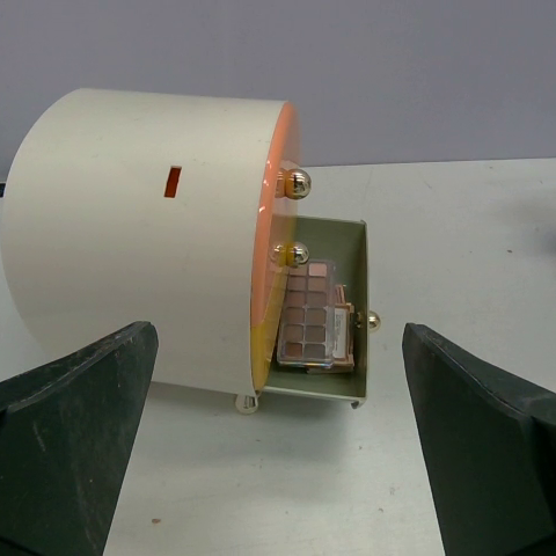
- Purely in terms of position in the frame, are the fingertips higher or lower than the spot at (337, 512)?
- Higher.
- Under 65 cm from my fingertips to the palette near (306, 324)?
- Yep.
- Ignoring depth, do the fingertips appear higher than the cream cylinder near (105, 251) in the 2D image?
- Nope.
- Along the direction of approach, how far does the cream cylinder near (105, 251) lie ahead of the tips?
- 11.0 cm.
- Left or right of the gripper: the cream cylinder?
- Left.
